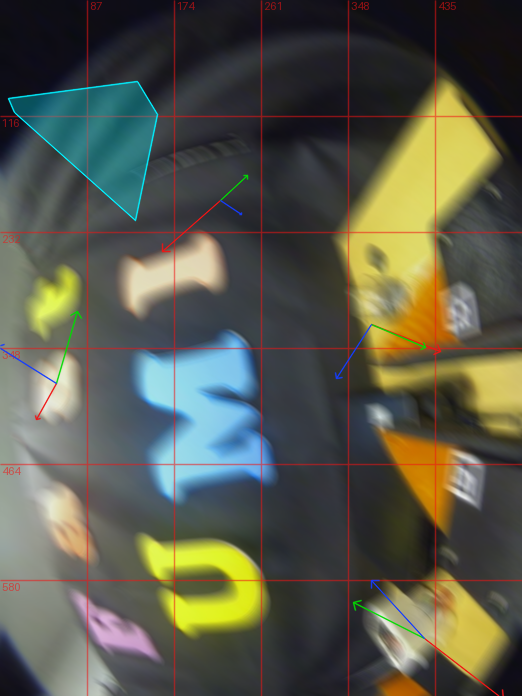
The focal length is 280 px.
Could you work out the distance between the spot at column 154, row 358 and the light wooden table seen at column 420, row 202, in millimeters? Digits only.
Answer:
728
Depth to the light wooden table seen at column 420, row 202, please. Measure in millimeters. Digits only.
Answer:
364
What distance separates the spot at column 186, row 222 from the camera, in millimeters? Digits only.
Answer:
709
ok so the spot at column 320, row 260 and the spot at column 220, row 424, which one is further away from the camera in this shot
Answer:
spot at column 320, row 260
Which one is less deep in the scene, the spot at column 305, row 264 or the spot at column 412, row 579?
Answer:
spot at column 412, row 579
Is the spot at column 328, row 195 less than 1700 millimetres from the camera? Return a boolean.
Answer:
True
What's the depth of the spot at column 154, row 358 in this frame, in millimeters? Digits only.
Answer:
608
